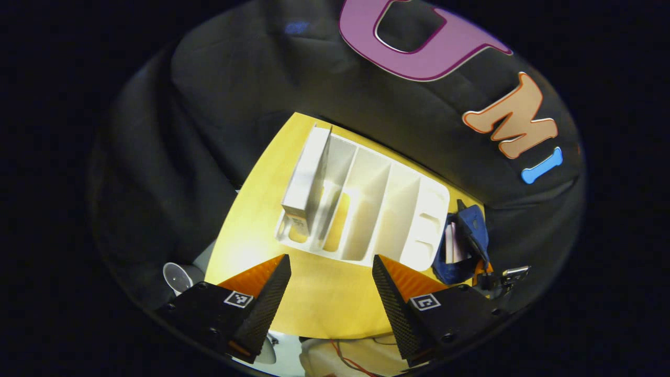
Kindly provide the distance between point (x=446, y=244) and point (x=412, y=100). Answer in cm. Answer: 51.2 centimeters
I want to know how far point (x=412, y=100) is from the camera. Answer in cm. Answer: 32.1 centimeters
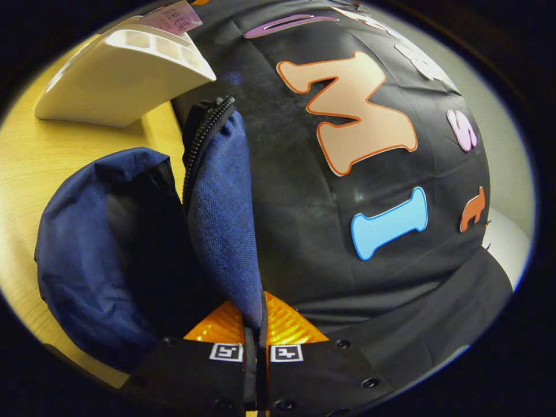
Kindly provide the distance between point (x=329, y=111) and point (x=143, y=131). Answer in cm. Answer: 45.0 centimeters
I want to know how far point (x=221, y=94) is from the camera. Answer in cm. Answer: 42.6 centimeters
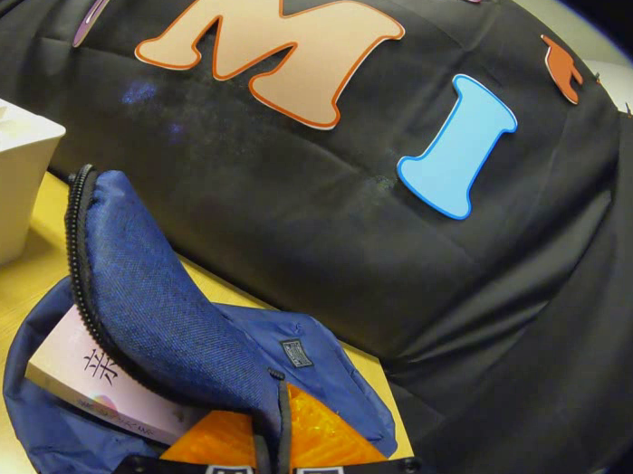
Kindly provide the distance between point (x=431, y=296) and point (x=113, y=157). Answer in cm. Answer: 71.1 centimeters
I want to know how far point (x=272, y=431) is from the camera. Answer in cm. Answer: 8.5 centimeters
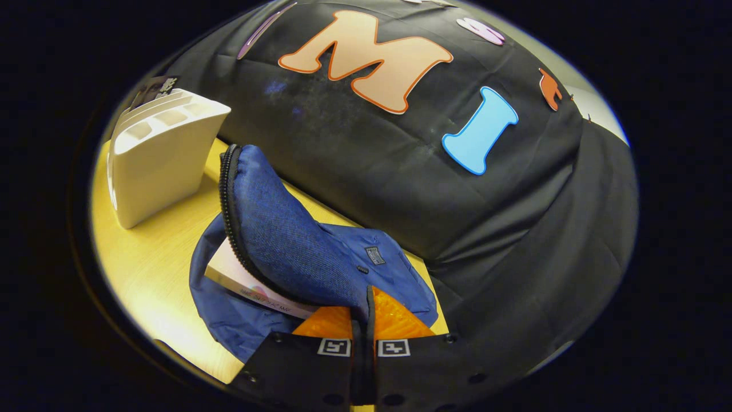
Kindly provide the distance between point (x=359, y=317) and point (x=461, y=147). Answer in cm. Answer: 50.3 centimeters
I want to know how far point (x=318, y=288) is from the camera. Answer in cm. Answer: 10.0 centimeters
